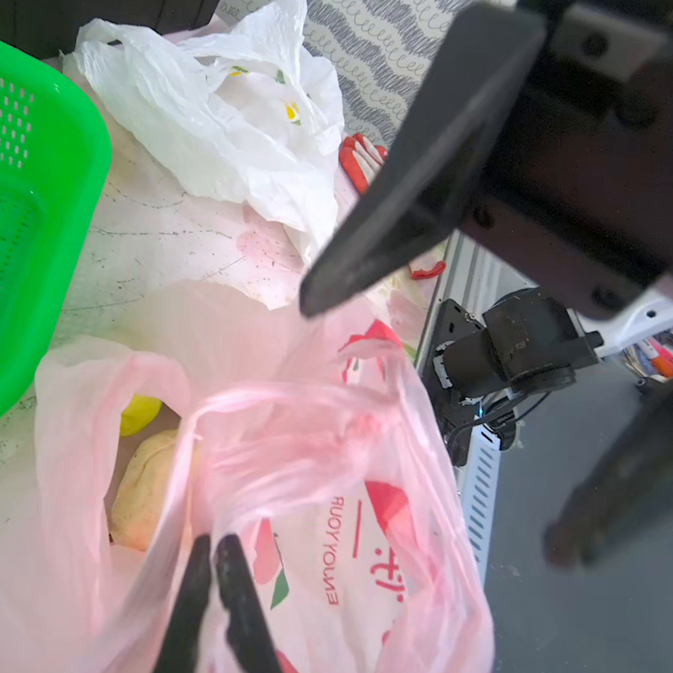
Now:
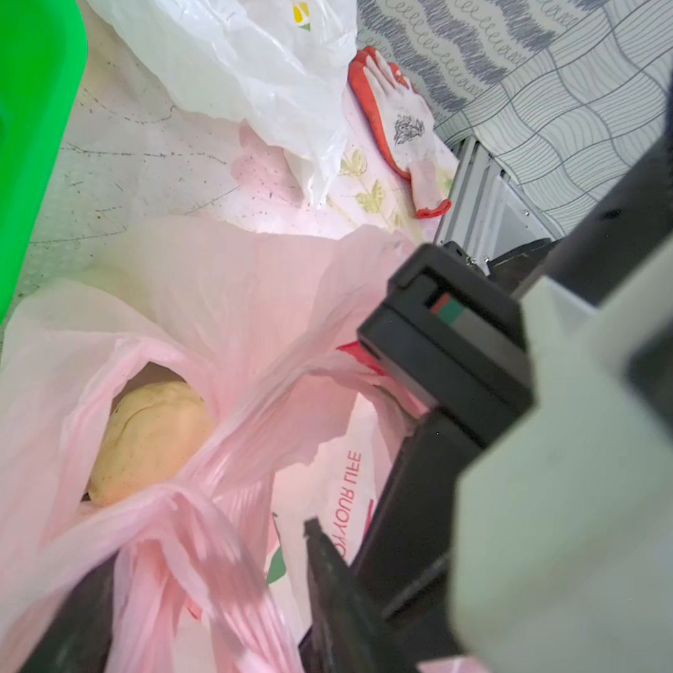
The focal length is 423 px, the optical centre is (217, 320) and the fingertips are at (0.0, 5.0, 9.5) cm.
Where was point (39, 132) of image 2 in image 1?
[72, 219]
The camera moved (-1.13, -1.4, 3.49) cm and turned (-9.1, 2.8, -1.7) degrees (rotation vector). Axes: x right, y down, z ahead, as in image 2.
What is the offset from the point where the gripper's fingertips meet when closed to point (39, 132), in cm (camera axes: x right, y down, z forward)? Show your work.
In image 1: (72, 219)
Lens distortion: small
With the camera's turn undone = (72, 219) rotated by (9.1, -2.8, 1.7) degrees = (44, 137)
Parallax in x = 44 - 39 = 5 px, too small to triangulate
Depth ~ 22.1 cm
Right of the camera ~ -9.3 cm
Down from the camera ~ -9.2 cm
From the fingertips = (right, down, depth) - fingertips = (-9.3, -9.2, 22.1) - (0.0, 5.0, 9.5) = (-9.3, -14.2, 12.6) cm
Between the fingers? no
